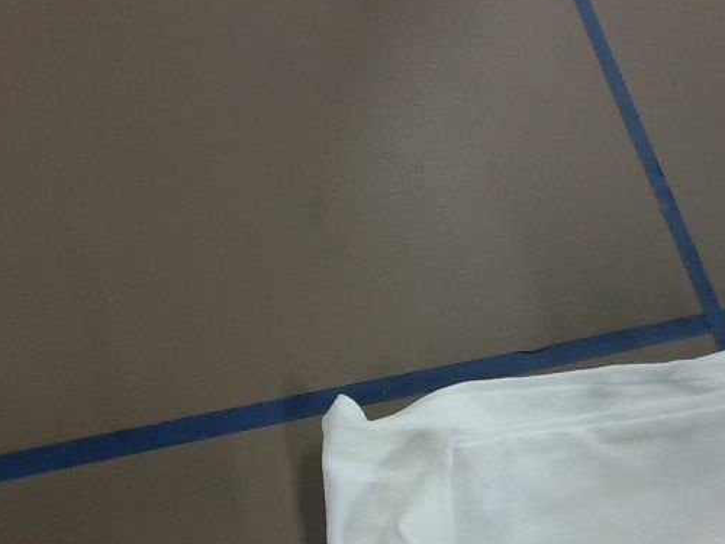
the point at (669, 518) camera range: 28.1 centimetres
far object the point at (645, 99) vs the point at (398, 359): the point at (645, 99)
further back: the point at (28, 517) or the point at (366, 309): the point at (366, 309)
